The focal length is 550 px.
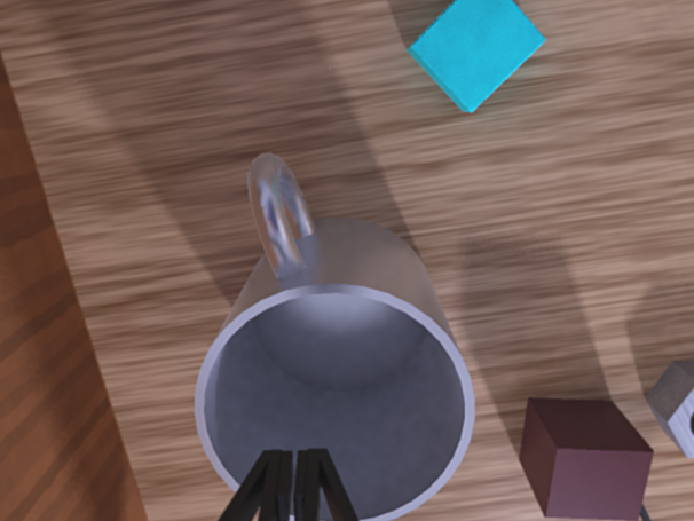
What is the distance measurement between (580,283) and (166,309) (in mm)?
189

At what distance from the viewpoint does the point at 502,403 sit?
269 mm

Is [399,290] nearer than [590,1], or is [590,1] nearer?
[399,290]

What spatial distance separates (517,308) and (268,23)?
0.164 meters

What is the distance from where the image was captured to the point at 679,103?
0.228 metres

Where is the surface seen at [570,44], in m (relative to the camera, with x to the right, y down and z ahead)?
(0.089, -0.086, 0.221)

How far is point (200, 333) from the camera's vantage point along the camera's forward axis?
260 millimetres

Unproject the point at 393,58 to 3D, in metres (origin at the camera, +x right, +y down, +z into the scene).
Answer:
(0.019, -0.081, 0.223)

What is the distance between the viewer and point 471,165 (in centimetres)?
23.6

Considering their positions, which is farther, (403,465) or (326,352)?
(326,352)

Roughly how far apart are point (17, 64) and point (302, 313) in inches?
6.21

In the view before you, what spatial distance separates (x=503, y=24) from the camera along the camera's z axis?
20.1 centimetres

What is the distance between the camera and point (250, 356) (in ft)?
0.783

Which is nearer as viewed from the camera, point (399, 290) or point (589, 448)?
point (399, 290)

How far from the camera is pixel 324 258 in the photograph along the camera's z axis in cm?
18.5

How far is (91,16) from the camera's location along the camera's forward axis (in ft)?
0.721

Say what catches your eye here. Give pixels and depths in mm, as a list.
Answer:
- block [475,44]: 203 mm
- nut [680,403]: 246 mm
- mug [336,358]: 259 mm

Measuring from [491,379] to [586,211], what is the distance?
8.9 centimetres
